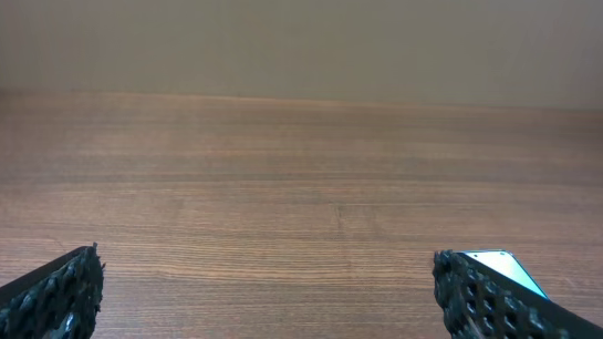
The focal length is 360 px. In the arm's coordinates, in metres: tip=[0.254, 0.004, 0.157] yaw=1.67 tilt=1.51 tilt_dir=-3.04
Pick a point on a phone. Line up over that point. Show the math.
Phone: at (498, 259)
Going straight down, the gripper lands: below the picture
Error right in the picture ≈ 0.208 m
Error up in the picture ≈ 0.162 m
Picture right, in the arm's axes = (cos(yaw), sin(yaw)) = (cos(1.67), sin(1.67)) = (-0.099, 0.995)
Picture up, in the arm's axes = (-sin(yaw), cos(yaw)) = (-0.995, -0.099)
Move = error right × picture right + error up × picture up = 0.208 × (-0.099, 0.995) + 0.162 × (-0.995, -0.099) = (-0.182, 0.191) m
New position = tip + move = (0.254, 0.004) + (-0.182, 0.191) = (0.072, 0.195) m
Distance to move = √((-0.182)² + 0.191²) = 0.264 m
Lined up already (within 0.02 m)? 0.264 ≥ 0.02, so no
